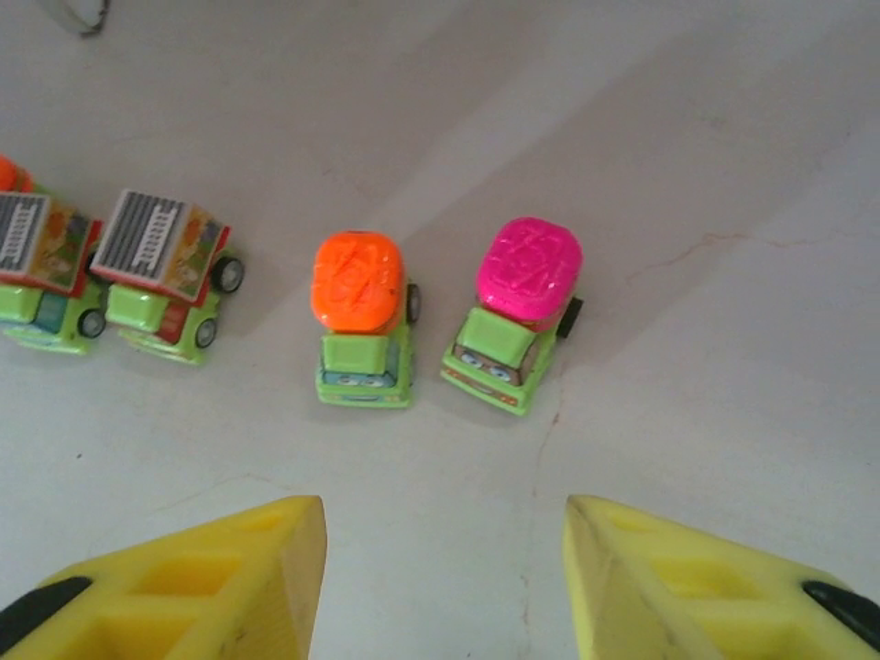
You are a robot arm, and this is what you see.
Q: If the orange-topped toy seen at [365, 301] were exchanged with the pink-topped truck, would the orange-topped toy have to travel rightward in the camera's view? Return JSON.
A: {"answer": "yes"}
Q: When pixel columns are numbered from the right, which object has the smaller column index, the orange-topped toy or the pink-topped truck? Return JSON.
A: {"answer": "the pink-topped truck"}
